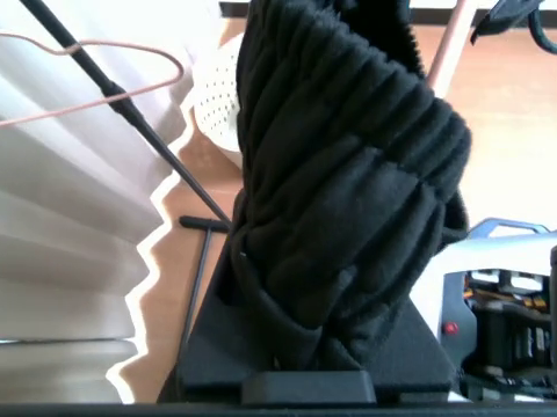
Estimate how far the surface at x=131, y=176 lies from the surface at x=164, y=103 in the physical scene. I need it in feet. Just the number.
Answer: 1.0
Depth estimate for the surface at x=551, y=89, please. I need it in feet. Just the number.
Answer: 4.6
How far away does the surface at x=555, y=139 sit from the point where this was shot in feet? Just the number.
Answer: 4.4
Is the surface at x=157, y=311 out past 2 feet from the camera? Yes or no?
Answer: Yes
